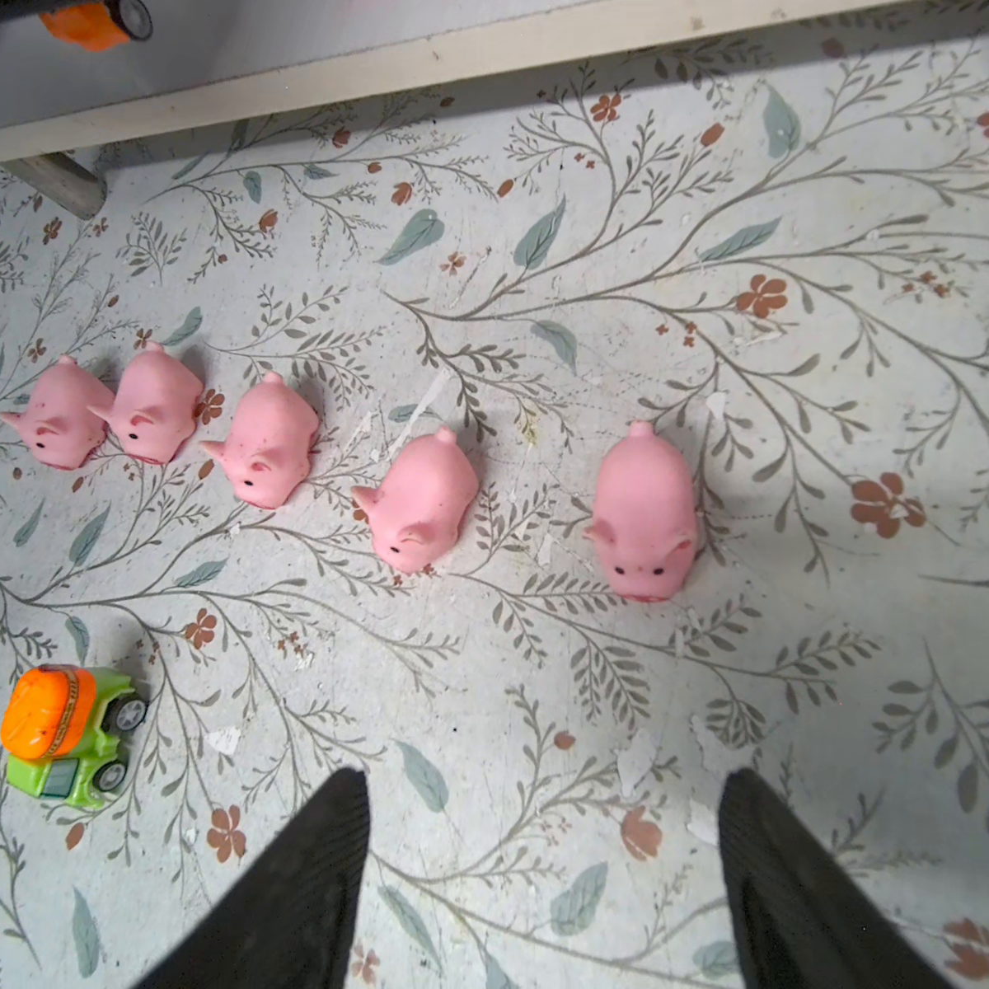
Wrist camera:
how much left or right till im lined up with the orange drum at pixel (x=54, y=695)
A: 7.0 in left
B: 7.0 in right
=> A
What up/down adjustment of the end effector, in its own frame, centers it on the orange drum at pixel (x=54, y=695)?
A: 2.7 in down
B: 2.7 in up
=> A
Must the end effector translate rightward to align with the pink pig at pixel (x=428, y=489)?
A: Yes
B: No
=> B
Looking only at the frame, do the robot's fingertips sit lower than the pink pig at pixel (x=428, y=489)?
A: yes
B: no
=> A
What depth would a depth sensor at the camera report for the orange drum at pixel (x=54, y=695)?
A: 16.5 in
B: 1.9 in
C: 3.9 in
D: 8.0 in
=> D
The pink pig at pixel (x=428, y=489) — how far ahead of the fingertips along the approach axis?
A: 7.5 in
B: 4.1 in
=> B
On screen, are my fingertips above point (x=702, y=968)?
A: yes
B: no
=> A
